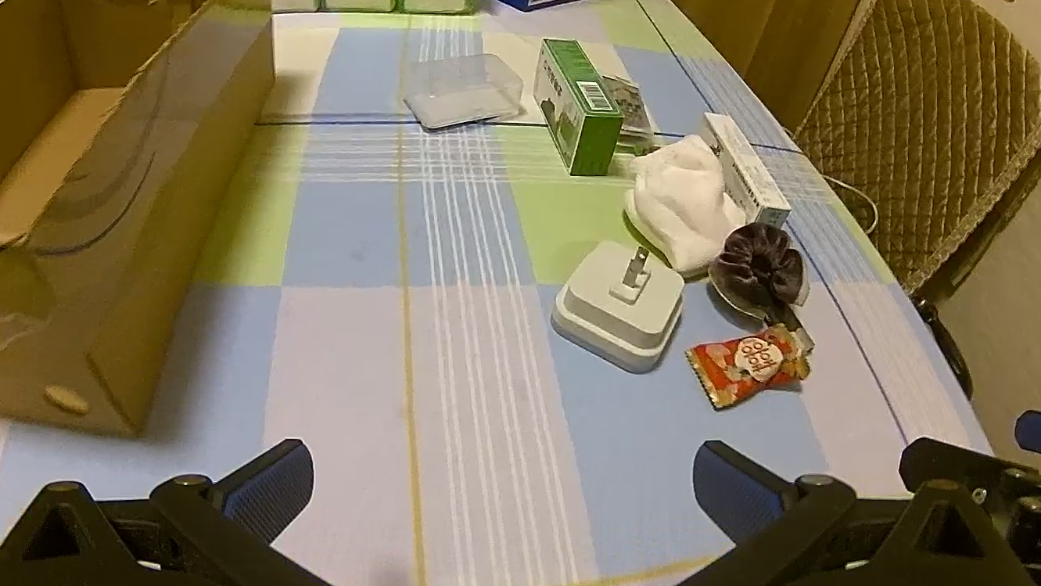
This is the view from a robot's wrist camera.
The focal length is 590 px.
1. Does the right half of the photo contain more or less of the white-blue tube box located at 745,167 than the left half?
More.
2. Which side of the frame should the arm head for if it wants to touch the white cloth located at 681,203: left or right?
Right.
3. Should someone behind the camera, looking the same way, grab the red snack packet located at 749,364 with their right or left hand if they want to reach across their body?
Left.
